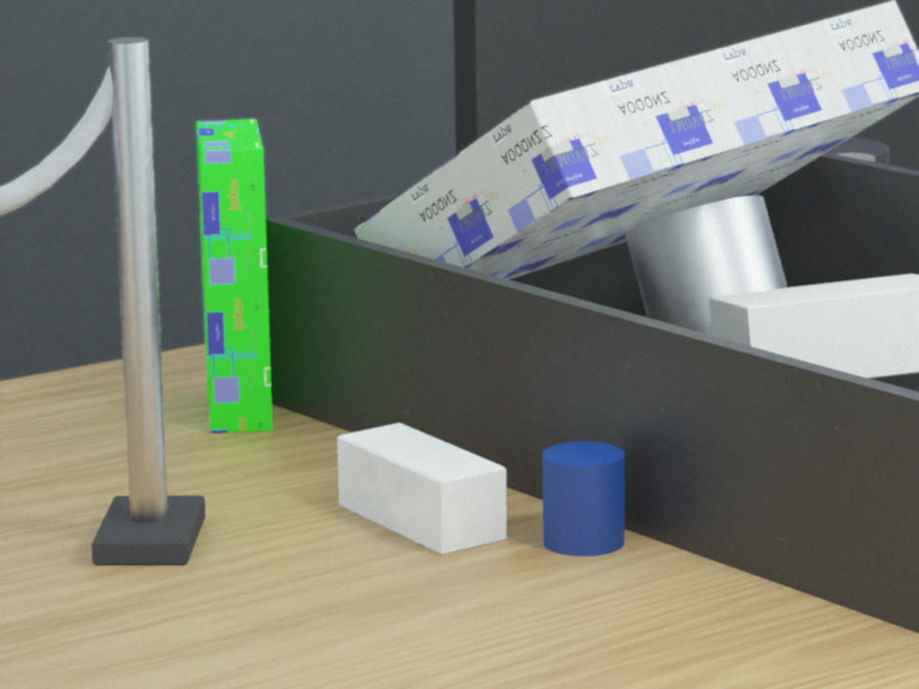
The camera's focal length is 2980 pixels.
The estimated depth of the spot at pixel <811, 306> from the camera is 1.73 meters.
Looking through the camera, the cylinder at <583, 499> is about 1.59 meters away.
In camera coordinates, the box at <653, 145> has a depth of 1.71 meters.
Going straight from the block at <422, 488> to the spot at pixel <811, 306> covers 0.27 meters.
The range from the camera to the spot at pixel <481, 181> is 1.73 meters.
